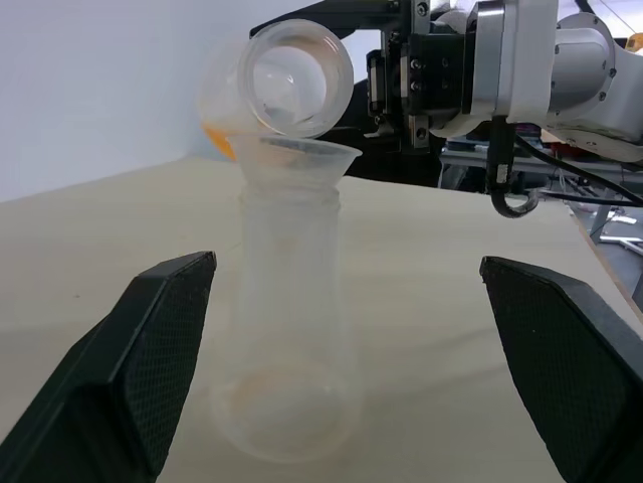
How far does the camera sit from pixel (x=624, y=71)? I need it in millimetres.
It's 219 millimeters away.
Would you say pixel (x=606, y=270) or pixel (x=611, y=369) is farther from the camera?
The farther one is pixel (x=606, y=270).
closest to cam between pixel (x=560, y=299) and pixel (x=589, y=251)?
Pixel (x=560, y=299) is in front.
How far is pixel (x=611, y=369) to pixel (x=171, y=340)? I need it in millimetres.
The distance is about 73 millimeters.
How much distance separates the camera from pixel (x=174, y=425)? I need it in millimetres.
74 millimeters or so.
